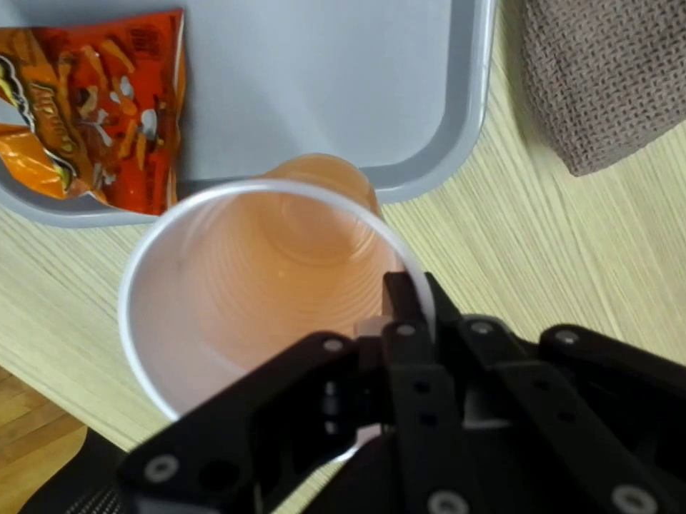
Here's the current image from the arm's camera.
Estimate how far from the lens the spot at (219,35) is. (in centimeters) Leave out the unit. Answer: 28.6
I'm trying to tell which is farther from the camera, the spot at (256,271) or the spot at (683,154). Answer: spot at (683,154)
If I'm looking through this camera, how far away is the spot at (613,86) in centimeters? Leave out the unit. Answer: 27.8
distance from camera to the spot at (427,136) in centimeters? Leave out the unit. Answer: 32.8
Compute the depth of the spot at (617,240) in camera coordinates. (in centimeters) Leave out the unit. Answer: 38.6
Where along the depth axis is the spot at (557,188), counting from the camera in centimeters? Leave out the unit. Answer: 35.9
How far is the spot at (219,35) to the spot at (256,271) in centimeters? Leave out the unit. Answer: 14.4
